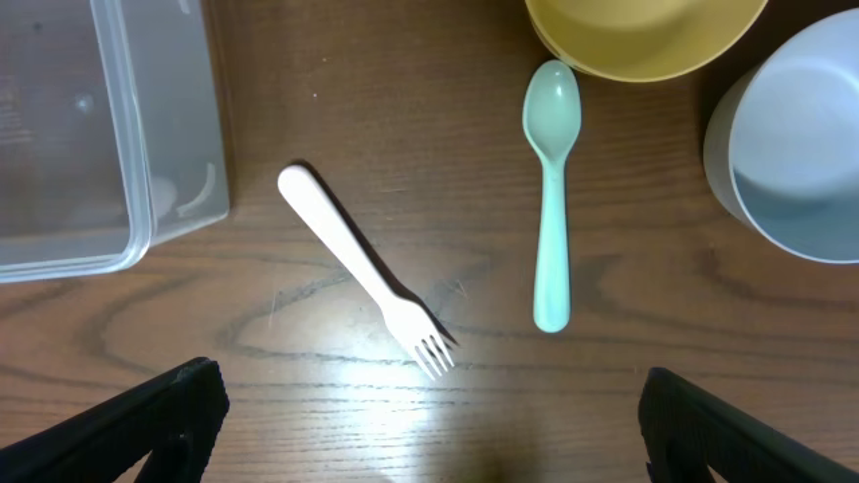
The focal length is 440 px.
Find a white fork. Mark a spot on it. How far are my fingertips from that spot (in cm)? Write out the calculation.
Where the fingertips would meet: pixel (424, 399), depth ~ 9.5 cm
White fork: pixel (410, 324), depth ~ 28.0 cm
Ahead = object depth - fingertip depth = 28.0 - 9.5 = 18.5 cm
Right of the fingertips ~ -1.0 cm
Down from the fingertips ~ 1.9 cm
Total distance = sqrt(ahead**2 + right**2 + down**2) = sqrt(18.5**2 + (-1.0)**2 + 1.9**2) = 18.6 cm
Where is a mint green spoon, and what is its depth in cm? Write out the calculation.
Pixel: (553, 105)
Opposite edges: (552, 61), (552, 332)
Size in pixels = 332 - 61 = 271 px
Real size ~ 16.1 cm
Distance from the camera = focal length * real size / size in pixels = 440 * 16.1 / 271 = 26.1 cm
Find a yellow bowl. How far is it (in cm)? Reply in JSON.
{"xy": [634, 40], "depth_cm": 24.3}
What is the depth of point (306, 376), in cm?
29.3
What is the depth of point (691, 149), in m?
0.255
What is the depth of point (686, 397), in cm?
7.9
